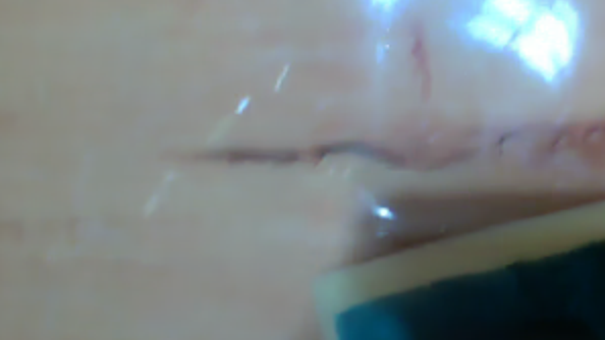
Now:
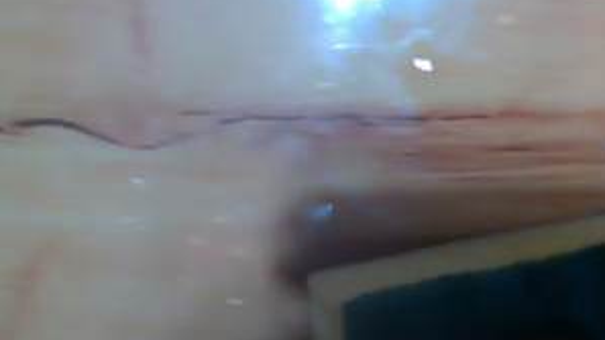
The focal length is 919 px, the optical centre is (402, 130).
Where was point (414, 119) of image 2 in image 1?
out of view
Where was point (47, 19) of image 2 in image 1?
[335, 53]
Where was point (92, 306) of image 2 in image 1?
hidden
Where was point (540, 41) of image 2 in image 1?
out of view
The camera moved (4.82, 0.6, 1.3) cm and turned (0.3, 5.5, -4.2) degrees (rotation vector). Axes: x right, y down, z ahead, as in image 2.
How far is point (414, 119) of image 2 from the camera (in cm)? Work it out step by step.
In image 1: out of view, so can't triangulate
Estimated depth: about 23.7 cm
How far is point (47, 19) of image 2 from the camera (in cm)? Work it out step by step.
In image 1: (335, 53)
Lens distortion: small
With the camera's turn undone = (335, 53) rotated by (-0.3, -5.5, 4.2) degrees = (251, 49)
Disparity in x = 251 - 47 = 204 px
Pixels from centre = 251 - 402 = -151 px
Depth = (focal length * move right - pixels from centre * move ahead) / disparity = (919 * 4.82 - (-151) * 1.3) / 204 = (4429.58 - (-196.3)) / 204 = 4625.88 / 204 = 22.7 cm
